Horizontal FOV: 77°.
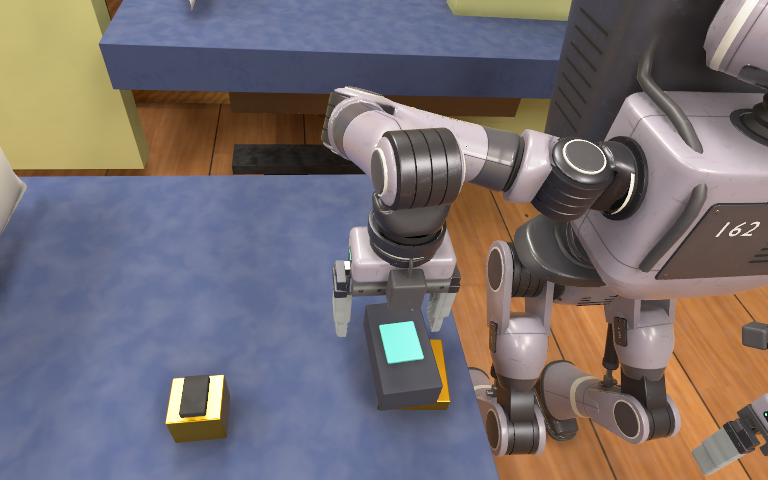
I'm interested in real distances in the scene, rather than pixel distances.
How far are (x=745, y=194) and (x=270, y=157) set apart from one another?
1.871 meters

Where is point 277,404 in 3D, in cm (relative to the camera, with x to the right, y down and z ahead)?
(-14.7, 22.7, 67.1)

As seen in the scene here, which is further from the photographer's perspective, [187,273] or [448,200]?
[187,273]

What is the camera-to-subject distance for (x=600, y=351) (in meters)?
1.702

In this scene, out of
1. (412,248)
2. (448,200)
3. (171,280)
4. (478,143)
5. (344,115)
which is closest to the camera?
(448,200)

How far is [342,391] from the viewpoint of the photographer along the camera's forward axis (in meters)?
0.694

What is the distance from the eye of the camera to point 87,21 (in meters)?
1.593

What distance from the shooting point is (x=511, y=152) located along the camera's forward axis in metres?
0.629

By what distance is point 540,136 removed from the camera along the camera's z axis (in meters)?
0.636

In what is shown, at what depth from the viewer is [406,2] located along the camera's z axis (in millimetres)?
1781

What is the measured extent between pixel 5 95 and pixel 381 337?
1831 mm

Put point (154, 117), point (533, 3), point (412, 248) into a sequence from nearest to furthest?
1. point (412, 248)
2. point (533, 3)
3. point (154, 117)

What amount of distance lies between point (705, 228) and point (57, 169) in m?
2.307

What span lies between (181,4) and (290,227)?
3.614 feet

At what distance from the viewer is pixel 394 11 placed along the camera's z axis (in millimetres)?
1711

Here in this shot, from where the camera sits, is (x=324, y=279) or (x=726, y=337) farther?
(x=726, y=337)

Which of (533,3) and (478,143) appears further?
(533,3)

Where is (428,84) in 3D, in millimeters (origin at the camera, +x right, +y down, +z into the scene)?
(144, -503, 1575)

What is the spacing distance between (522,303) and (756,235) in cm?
118.0

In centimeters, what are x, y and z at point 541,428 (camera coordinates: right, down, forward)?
(33.4, 40.0, 103.3)

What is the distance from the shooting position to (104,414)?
637 mm

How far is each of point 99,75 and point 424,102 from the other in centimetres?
117.2

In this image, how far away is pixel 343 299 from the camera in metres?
0.478
